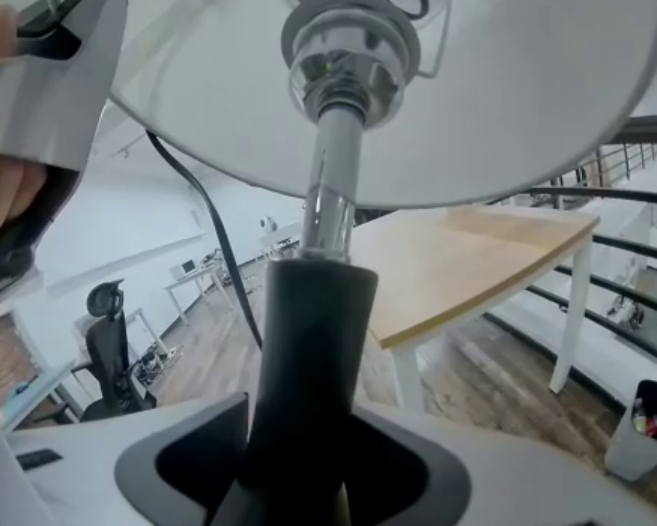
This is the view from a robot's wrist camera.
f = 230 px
Which is the more faraway one, the surface at [146, 359] or the surface at [498, 230]?
Answer: The surface at [146, 359].
Which is the more faraway one, the surface at [417, 220] or the surface at [205, 355]?
Answer: The surface at [205, 355].
Which is the more faraway one, the surface at [146, 151] or the surface at [280, 212]?
Answer: The surface at [280, 212].
Please report the distance between the lens and the surface at [184, 233]. A rough figure will do.
Answer: 4.5 m.
Straight-line distance, the surface at [417, 220] to the surface at [498, 230]? A rough figure will do.
Answer: 0.5 m.
Distance, the surface at [146, 151] to the surface at [280, 212]? A rough figure will do.
Answer: 3.0 m.
